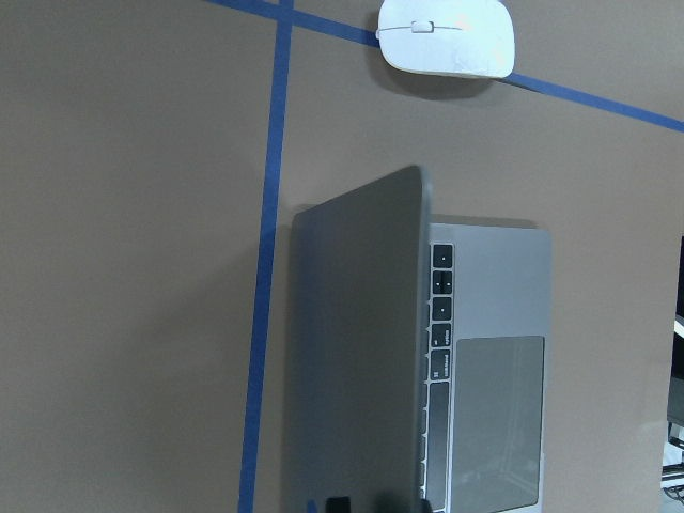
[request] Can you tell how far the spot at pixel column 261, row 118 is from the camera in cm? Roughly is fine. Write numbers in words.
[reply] thirty-one centimetres
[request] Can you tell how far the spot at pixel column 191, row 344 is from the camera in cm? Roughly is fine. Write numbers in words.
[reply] thirty centimetres
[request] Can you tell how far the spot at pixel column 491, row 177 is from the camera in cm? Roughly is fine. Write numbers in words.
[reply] thirty-eight centimetres
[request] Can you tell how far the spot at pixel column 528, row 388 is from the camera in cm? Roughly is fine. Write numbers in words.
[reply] thirty-eight centimetres
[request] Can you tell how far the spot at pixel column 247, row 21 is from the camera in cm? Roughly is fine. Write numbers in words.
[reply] thirty-one centimetres
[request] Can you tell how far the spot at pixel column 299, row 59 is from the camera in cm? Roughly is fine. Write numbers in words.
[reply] thirty-two centimetres
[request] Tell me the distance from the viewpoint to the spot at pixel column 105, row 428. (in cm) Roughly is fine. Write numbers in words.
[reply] twenty-eight centimetres
